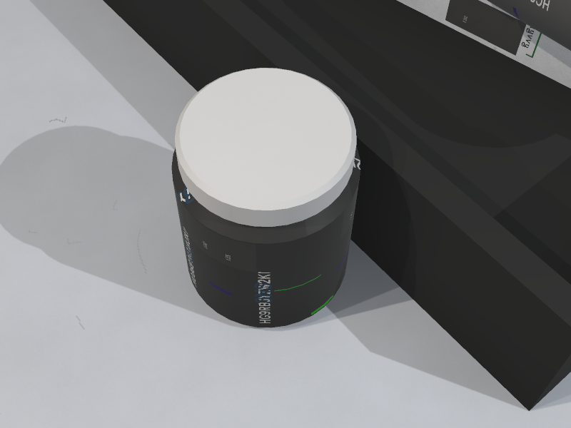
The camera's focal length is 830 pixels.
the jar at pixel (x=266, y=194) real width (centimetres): 7.1
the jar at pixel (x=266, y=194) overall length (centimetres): 11.5
